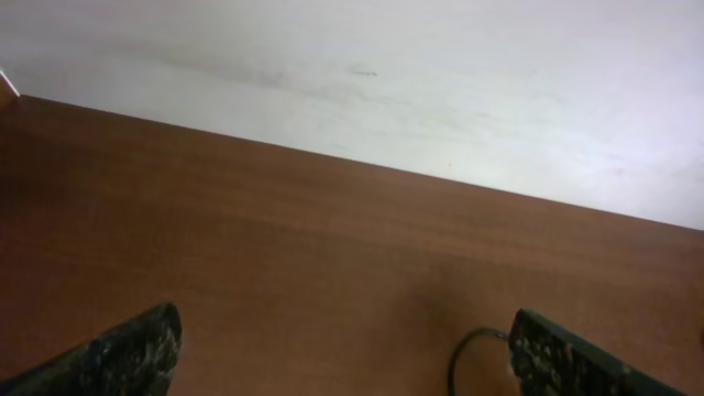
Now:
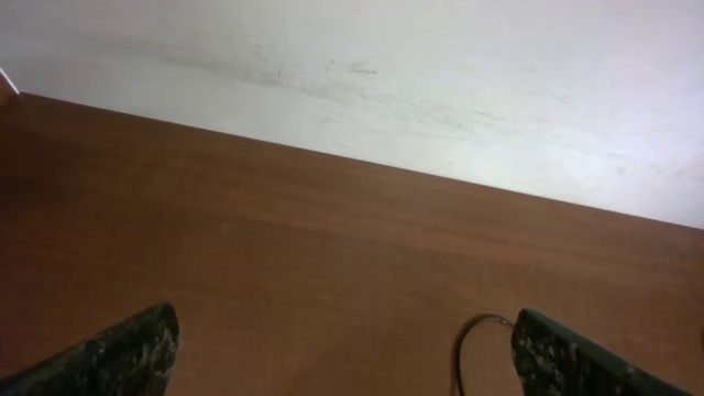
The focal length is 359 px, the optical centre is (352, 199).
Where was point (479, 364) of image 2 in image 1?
[478, 366]
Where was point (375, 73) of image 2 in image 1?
[375, 75]
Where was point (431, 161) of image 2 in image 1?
[431, 162]
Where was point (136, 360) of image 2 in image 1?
on the gripper
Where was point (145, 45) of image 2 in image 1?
[145, 47]
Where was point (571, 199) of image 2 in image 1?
[570, 201]
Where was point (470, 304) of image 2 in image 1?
[469, 305]
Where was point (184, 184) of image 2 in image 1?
[184, 185]
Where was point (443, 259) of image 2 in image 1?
[443, 260]
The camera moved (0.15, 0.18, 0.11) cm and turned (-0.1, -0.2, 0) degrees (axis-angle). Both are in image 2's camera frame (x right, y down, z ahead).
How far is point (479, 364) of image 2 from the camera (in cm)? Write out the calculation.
In image 1: (478, 366)
Lens distortion: small
Corrected for the turn = (478, 366) rotated by (0.1, 0.2, 0) degrees = (479, 365)
Shift in y = 365 - 364 = 1 px, too small to triangulate
Depth by eye ~ 45.4 cm
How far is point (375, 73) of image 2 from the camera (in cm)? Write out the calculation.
In image 1: (375, 75)
Lens distortion: small
Corrected for the turn = (375, 75) rotated by (0.1, 0.2, 0) degrees = (376, 74)
Shift in x = 376 - 375 = 1 px, too small to triangulate
Depth by eye ~ 48.3 cm
